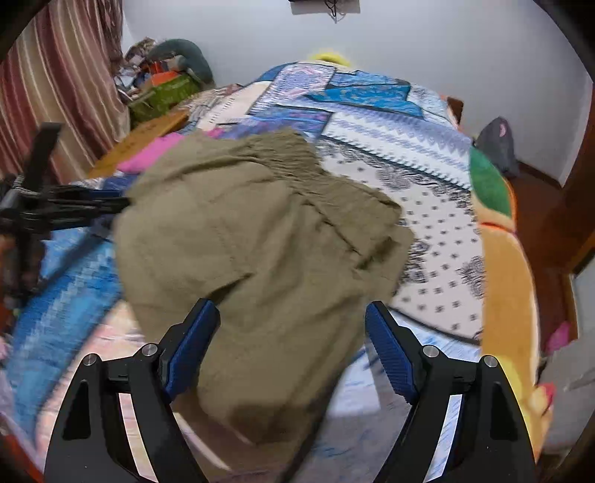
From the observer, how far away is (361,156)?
270 mm

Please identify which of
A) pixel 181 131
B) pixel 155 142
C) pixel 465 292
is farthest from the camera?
pixel 181 131

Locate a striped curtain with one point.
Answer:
(56,74)

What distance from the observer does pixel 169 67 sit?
1107mm

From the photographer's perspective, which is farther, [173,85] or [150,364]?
[173,85]

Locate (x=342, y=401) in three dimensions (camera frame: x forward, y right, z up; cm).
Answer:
(10.1, 2.7, -8.3)

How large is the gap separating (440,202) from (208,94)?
1154 millimetres

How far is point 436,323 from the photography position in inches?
5.94

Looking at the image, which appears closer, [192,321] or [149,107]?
[192,321]

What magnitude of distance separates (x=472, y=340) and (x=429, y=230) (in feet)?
0.40

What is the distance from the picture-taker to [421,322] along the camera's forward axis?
150 mm

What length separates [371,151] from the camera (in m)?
0.28

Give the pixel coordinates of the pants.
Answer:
[260,242]

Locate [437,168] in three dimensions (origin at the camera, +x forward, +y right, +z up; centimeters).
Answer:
(25.7, 20.2, 10.8)

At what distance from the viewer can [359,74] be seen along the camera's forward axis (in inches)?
21.35

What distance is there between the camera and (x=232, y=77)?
4.354 ft

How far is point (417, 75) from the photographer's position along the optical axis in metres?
0.95

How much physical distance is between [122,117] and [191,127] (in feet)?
4.49

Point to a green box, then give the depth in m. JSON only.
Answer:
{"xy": [167, 93], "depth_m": 1.150}

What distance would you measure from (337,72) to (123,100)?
1.67 meters
